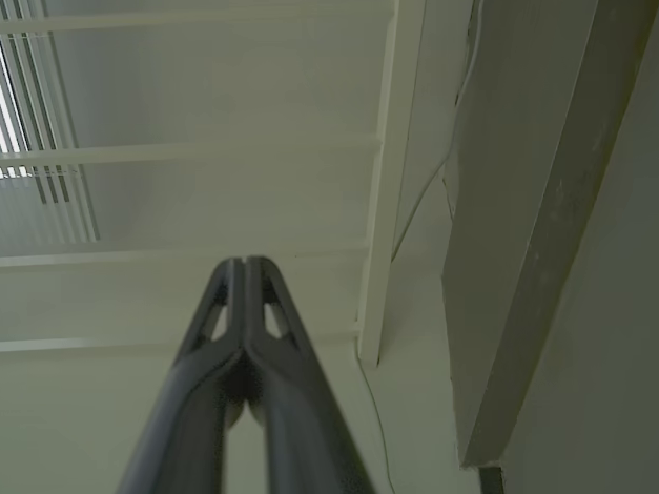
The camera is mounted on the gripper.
What's the depth to pixel [609, 237], in cm? Digits only.
Answer:
68.6
Is pixel [177, 269] further away from the camera than pixel [512, 329]?
Answer:
yes
Checking: how far is pixel [508, 255] from my camera right now, in cm? Digits only.
Answer:
81.2
For this image, determine the depth of pixel [14, 80]. Measure in cm. Digits only.
Answer:
74.8
how far away is pixel [309, 251] from the camera in this shot
Measure in cm. Digits only.
Answer:
107.6
Need depth of pixel [185, 276] from the camera. Measure in cm. Digits only.
Answer:
103.9
